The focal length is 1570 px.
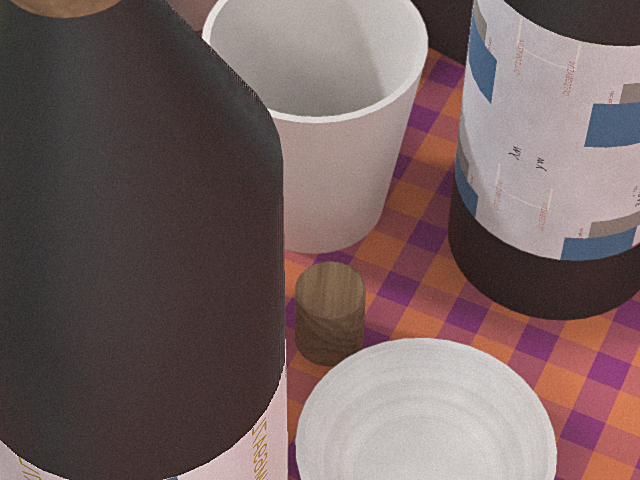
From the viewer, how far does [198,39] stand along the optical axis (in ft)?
1.174

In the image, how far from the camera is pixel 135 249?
1.135 feet

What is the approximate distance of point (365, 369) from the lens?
59.6 cm

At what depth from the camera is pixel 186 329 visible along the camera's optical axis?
0.365 metres

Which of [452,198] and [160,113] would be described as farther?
[452,198]

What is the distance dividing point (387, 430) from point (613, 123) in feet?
0.481

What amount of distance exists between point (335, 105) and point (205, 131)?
0.325m

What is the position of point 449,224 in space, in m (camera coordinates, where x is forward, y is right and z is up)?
(0.654, 0.054, 0.006)

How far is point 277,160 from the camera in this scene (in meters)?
0.376

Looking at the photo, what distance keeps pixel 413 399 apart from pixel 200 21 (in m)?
0.227

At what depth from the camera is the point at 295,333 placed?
0.621 meters

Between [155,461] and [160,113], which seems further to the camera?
[155,461]

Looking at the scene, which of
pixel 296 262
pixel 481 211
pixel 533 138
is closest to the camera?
pixel 533 138

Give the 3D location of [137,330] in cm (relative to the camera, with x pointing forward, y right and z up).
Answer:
(35.8, -4.2, -2.1)

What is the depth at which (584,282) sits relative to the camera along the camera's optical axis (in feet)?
2.021

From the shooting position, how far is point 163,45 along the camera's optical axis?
33.8cm

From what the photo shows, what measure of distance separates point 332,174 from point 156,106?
26.9cm
